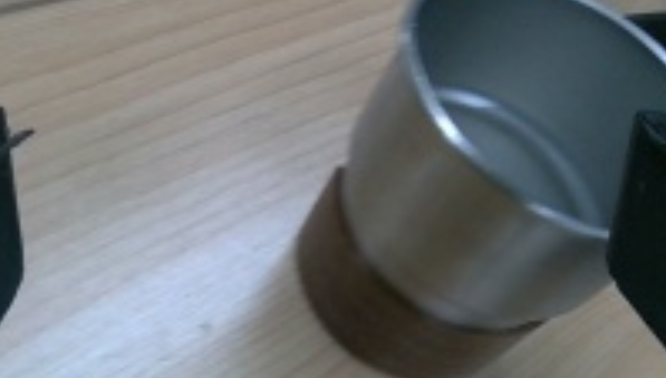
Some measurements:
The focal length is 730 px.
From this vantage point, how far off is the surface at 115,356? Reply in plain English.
Roughly 17.7 cm from the viewpoint.
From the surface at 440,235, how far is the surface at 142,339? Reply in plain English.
Roughly 8.1 cm.
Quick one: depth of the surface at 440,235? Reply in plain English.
The surface at 440,235 sits about 15.3 cm away.
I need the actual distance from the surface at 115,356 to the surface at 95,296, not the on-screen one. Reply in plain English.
It comes to 1.7 cm.
